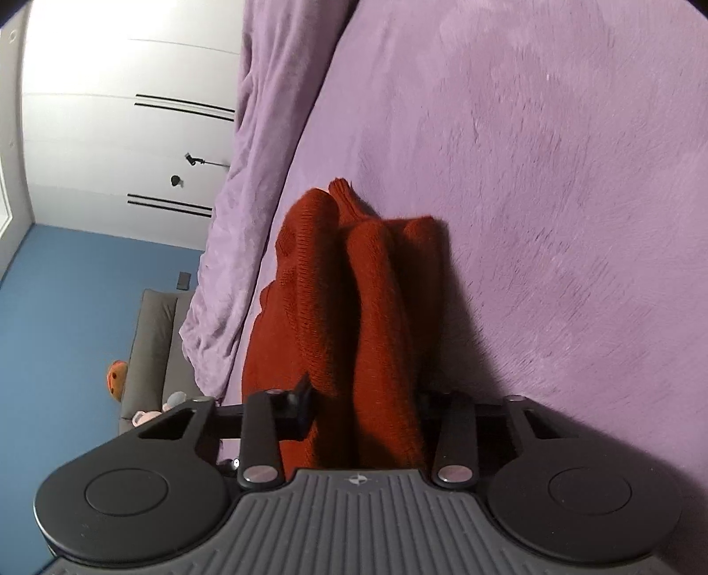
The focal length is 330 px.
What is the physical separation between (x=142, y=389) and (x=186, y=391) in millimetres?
292

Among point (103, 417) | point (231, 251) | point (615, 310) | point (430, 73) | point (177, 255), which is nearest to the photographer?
point (615, 310)

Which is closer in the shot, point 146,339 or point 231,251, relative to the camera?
point 231,251

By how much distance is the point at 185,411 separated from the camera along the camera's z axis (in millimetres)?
78

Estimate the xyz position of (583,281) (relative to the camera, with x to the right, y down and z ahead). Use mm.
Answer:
(63, -5, 76)

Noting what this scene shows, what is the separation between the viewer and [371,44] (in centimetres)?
25.4

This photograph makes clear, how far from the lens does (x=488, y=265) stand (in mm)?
114

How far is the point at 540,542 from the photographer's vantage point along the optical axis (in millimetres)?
35

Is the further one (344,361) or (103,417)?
(103,417)

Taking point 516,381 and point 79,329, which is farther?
point 79,329

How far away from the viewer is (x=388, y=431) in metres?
0.090

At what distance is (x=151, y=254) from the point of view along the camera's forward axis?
2274 millimetres

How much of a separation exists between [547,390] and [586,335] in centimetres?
2.0

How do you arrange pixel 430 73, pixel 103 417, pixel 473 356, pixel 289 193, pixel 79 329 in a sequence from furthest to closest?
pixel 79 329
pixel 103 417
pixel 289 193
pixel 430 73
pixel 473 356

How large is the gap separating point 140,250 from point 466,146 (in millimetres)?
2808

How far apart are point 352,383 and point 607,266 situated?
8.7 cm

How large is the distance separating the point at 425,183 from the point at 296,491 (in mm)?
147

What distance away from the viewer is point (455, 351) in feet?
0.409

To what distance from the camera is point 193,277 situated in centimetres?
234.0

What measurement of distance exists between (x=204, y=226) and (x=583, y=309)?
2642 millimetres

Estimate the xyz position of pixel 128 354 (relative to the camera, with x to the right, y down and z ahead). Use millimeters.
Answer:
(-1504, 349, 1763)

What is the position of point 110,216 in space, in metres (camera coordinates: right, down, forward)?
(-1.965, -0.670, 2.018)

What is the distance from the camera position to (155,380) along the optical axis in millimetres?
1521
